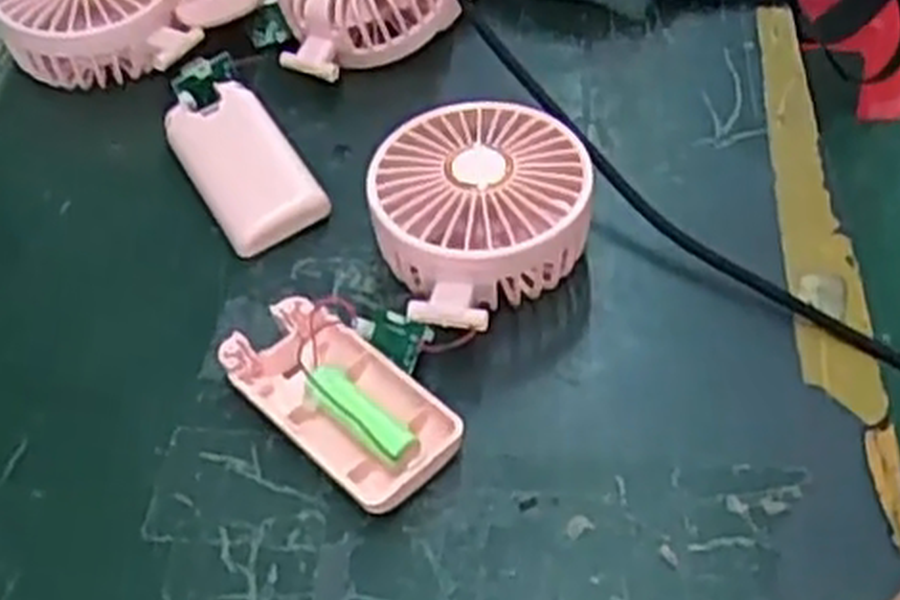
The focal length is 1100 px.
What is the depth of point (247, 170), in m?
0.472
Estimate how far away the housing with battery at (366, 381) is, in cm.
39.5
